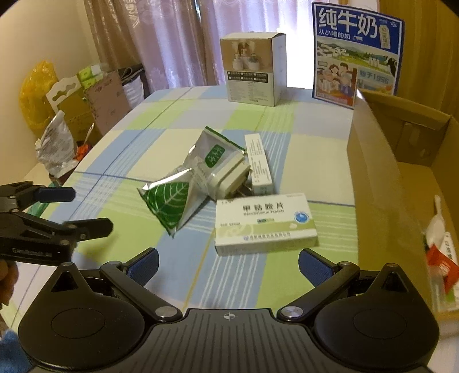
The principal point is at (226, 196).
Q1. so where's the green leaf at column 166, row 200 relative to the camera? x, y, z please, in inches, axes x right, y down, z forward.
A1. (-3.4, 0.0, 11.4)

